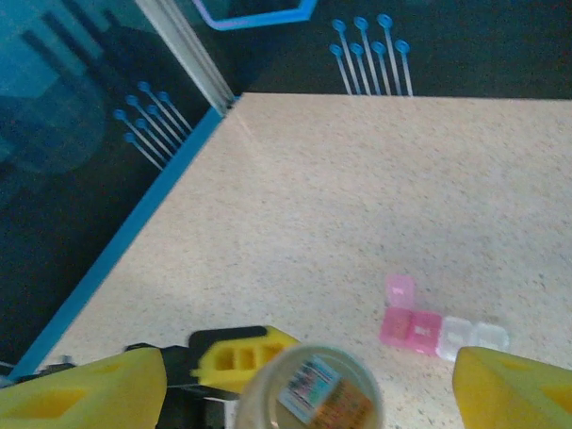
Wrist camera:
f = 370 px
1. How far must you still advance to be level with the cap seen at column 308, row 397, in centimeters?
~0.9 cm
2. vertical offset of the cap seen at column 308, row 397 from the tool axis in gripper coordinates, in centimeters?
down by 2.2 cm
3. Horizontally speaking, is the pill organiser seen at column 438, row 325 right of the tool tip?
yes
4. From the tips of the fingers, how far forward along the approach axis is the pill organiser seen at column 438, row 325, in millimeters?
~214 mm
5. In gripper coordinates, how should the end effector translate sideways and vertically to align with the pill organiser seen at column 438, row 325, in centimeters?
right by 13.0 cm, then down by 17.1 cm
